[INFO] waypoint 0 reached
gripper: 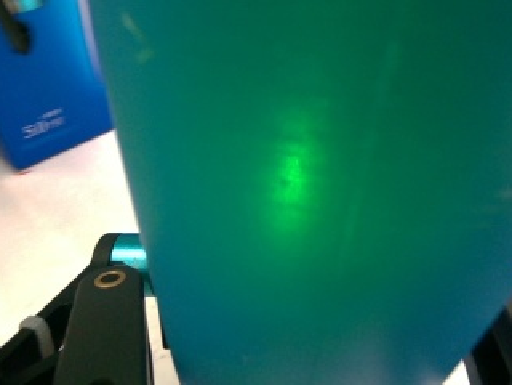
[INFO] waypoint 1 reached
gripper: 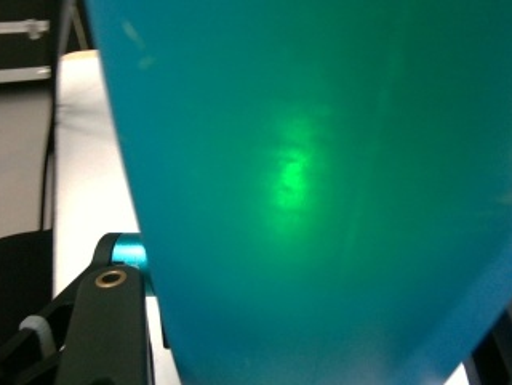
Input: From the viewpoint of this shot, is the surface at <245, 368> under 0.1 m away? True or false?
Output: True
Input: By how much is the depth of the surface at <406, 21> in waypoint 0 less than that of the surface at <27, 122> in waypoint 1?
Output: 1.561 m
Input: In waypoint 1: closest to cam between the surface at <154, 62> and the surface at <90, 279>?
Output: The surface at <154, 62>
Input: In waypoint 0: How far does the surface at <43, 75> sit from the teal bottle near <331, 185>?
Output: About 0.311 m
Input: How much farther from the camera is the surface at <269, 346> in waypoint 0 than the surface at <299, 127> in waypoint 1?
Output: 0.022 m
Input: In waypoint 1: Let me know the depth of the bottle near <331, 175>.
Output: About 0.044 m
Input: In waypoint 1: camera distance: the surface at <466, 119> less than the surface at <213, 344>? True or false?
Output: True
